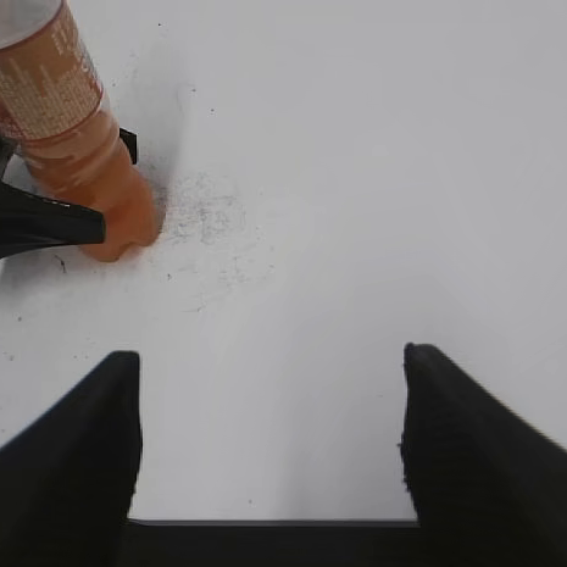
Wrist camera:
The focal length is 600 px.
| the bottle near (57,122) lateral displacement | 10.0 cm left |
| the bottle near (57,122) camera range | 29.2 cm |
